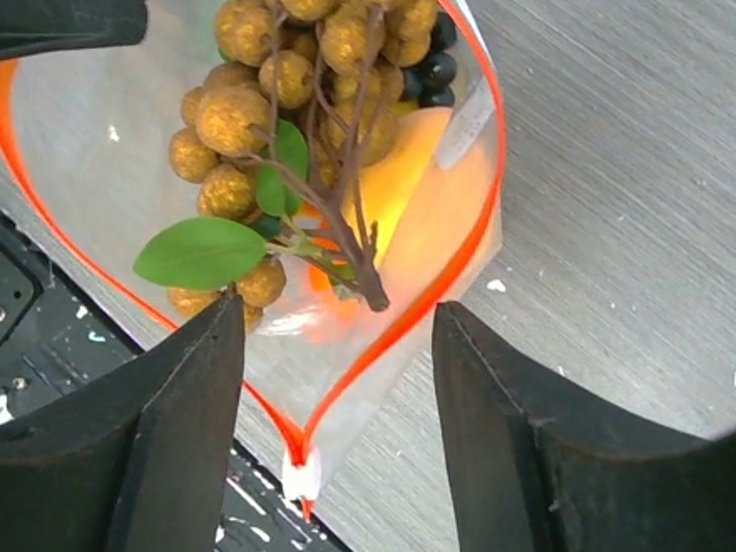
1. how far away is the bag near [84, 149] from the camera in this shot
46.5 cm.
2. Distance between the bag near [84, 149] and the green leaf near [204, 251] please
roughly 29.0 cm
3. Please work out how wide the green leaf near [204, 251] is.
It measures about 2.4 cm.
